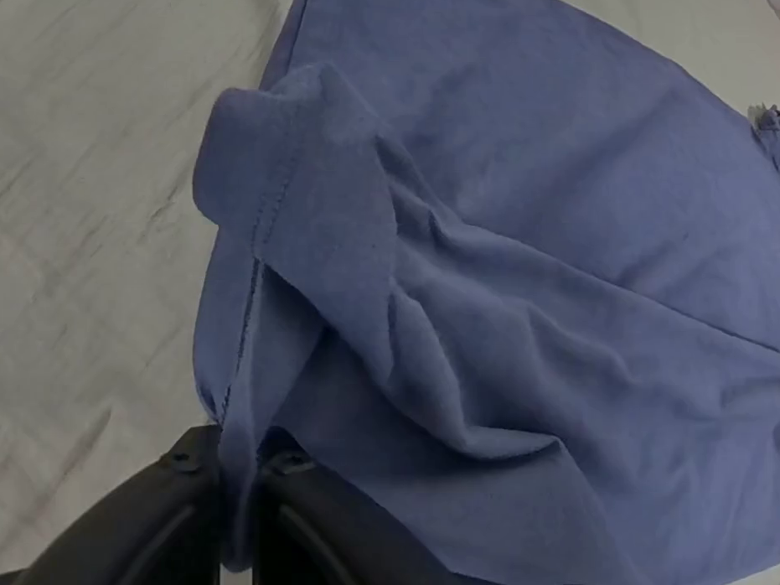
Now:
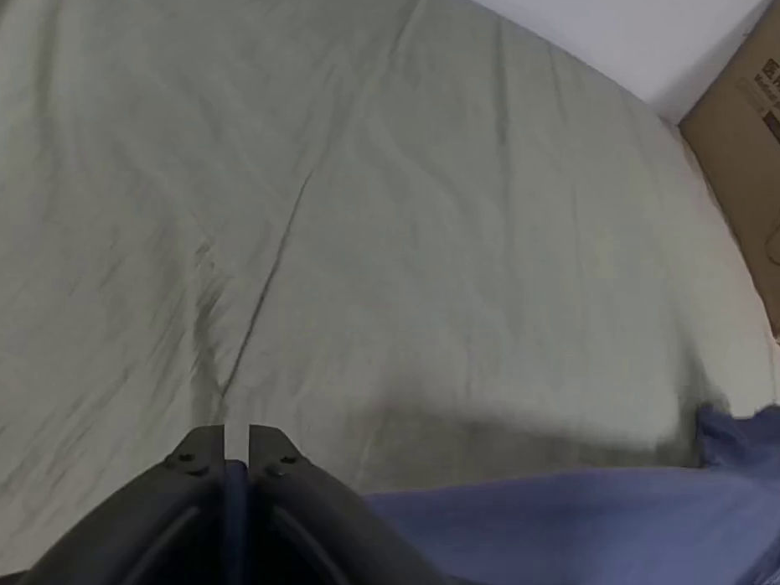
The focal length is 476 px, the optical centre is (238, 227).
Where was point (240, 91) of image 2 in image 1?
out of view
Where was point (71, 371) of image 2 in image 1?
[118, 90]
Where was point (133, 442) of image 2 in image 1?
[193, 171]
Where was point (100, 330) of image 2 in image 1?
[158, 47]
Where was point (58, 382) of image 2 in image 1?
[100, 103]
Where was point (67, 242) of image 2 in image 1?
out of view
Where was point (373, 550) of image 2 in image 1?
on the gripper
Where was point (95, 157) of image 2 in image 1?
out of view
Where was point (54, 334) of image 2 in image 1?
[101, 53]
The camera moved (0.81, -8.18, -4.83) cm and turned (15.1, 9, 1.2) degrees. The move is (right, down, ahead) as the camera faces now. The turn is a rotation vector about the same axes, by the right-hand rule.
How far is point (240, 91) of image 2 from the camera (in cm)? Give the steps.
In image 1: out of view, so can't triangulate
Depth ≈ 40.7 cm
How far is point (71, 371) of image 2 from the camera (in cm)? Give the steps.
In image 1: (118, 90)
Lens distortion: too large to triangulate
Depth ≈ 23.5 cm
